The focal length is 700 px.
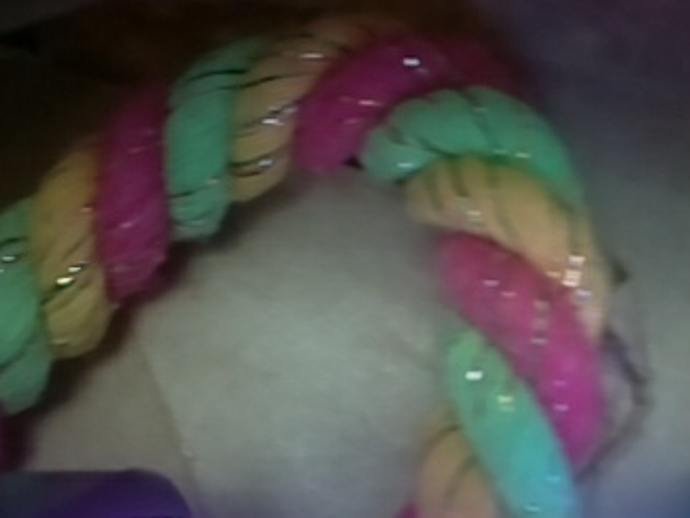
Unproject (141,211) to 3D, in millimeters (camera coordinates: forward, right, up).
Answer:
(82, -23, 5)

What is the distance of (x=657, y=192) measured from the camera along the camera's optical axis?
0.08 meters

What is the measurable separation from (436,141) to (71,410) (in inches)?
2.33

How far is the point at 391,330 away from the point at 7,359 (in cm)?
4.4

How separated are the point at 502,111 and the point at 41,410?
0.229 ft

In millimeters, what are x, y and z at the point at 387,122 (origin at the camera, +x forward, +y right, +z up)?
(74, 4, 15)

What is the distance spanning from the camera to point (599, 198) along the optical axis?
0.280ft

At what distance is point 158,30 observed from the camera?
0.291 feet

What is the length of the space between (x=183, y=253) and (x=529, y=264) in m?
0.05

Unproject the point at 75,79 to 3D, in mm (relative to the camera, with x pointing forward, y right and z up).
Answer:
(97, -36, 24)

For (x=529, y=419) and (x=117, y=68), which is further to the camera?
(x=117, y=68)

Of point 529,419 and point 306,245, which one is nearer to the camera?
point 529,419

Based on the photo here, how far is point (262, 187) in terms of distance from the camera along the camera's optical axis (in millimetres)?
85

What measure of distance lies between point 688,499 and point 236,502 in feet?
0.18

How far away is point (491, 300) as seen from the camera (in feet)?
0.21

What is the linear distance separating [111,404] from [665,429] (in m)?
0.07

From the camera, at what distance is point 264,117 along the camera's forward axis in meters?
0.08

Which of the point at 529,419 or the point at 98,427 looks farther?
the point at 98,427

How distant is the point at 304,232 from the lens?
91mm

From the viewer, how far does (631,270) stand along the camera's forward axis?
0.08 m

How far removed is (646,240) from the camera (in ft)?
0.28
